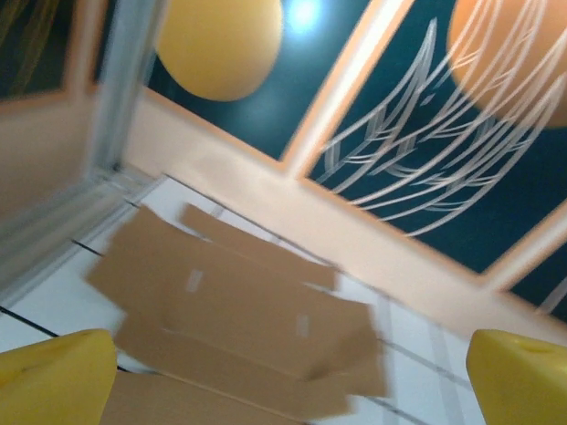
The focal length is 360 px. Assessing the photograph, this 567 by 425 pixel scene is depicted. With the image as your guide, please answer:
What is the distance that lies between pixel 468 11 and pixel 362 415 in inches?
18.09

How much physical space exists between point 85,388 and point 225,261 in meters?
0.396

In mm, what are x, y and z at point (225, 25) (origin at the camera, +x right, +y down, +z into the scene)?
(-72, -232, 449)

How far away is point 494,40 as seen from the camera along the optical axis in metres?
0.400

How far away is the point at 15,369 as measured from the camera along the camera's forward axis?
0.231ft

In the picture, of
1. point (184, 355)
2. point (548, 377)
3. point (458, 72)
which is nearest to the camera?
point (548, 377)

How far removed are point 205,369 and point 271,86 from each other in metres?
0.347

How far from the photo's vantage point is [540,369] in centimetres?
6.9

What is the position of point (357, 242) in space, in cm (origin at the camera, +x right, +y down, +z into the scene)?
(11.3, 4.6, 55.4)

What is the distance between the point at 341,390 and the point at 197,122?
1.279ft

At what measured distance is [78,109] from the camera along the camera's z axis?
1.471ft

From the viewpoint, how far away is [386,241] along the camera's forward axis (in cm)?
54.4

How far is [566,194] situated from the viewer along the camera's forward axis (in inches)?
18.17

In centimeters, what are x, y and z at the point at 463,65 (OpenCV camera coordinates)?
(20.9, -17.2, 41.7)

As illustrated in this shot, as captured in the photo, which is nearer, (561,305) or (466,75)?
(466,75)

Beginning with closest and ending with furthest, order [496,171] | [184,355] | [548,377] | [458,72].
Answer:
1. [548,377]
2. [184,355]
3. [458,72]
4. [496,171]

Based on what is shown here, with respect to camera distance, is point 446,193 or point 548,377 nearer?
point 548,377

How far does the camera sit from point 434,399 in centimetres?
46.3

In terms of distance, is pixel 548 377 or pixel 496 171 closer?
pixel 548 377

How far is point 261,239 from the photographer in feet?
1.793

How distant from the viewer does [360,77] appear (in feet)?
1.461

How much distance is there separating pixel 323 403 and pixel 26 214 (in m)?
0.392

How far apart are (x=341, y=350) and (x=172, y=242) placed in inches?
9.94
